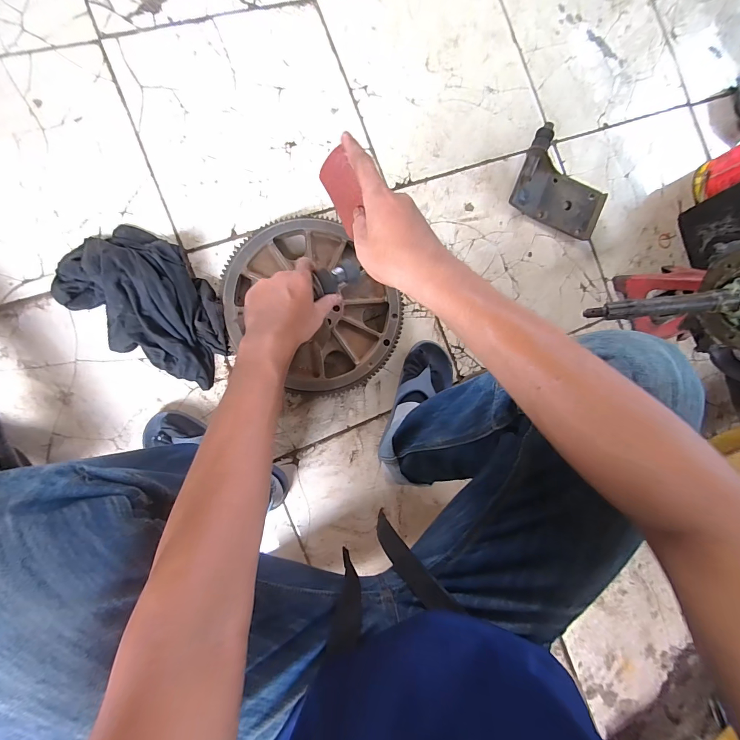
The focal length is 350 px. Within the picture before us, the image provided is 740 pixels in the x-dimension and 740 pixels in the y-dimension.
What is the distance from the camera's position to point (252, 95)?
65.3cm

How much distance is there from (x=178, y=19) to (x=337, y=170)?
2.050ft

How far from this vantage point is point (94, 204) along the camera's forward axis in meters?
0.592

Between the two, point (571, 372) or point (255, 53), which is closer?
point (571, 372)

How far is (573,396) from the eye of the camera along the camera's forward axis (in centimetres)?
22.2

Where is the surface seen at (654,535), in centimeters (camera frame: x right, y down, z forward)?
(17.4, 10.1, 21.4)

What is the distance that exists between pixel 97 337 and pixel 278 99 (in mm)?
544

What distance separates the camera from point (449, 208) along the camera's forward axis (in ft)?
2.349

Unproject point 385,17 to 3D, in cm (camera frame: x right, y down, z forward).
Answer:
(3.1, -70.7, 70.1)

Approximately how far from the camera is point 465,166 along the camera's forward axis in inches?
28.35

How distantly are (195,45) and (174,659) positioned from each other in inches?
35.34

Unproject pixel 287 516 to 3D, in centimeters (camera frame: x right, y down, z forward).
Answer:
(-15.0, 26.5, 63.5)

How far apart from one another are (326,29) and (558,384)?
0.829 metres

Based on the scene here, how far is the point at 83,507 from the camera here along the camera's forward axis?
22.4 centimetres

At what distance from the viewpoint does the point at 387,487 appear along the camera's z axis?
26.35 inches

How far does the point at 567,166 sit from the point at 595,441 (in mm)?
803

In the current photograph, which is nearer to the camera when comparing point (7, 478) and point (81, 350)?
point (7, 478)

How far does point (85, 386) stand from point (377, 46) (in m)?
0.838

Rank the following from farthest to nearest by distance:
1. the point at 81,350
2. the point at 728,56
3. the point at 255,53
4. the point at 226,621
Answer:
the point at 728,56 > the point at 255,53 > the point at 81,350 > the point at 226,621

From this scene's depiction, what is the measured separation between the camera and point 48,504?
0.700 feet

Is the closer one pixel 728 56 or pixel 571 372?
pixel 571 372

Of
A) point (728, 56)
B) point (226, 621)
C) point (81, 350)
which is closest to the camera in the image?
point (226, 621)

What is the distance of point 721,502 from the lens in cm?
18.6
